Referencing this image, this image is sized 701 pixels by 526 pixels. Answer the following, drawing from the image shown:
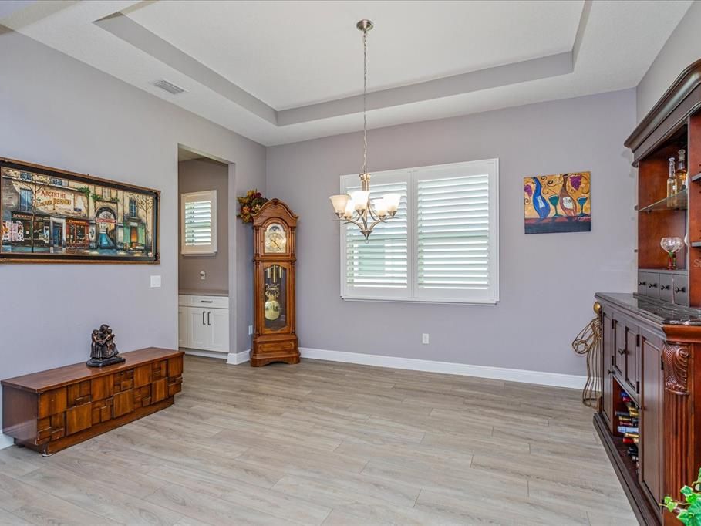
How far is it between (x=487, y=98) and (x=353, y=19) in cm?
176

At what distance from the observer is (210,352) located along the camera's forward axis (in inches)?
228

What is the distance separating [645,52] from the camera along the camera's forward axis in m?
3.39

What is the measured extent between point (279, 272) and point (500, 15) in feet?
12.3

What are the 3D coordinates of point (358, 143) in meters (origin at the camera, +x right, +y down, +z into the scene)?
(0.10, -1.57, 5.38)

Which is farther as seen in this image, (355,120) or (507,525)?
(355,120)

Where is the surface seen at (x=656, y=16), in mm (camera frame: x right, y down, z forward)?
(2143, -1727, 2905)

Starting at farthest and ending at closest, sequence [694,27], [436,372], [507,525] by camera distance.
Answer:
[436,372] → [694,27] → [507,525]

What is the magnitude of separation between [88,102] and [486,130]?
4.00 m

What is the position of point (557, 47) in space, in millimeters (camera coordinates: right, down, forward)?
(1848, -1931, 3702)

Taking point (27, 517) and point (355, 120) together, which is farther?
point (355, 120)

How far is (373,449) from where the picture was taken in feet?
9.63

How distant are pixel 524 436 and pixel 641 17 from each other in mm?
3133

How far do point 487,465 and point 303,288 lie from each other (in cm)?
355

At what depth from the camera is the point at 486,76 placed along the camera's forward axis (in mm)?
4107

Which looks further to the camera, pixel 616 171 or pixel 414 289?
pixel 414 289

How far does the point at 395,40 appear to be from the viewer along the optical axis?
3.60m

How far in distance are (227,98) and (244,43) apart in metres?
0.82

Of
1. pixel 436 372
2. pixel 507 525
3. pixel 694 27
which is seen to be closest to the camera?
pixel 507 525

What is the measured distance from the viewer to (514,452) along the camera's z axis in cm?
287

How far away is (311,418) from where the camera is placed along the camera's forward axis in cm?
351

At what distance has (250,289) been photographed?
567cm

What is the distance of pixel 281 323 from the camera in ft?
17.9
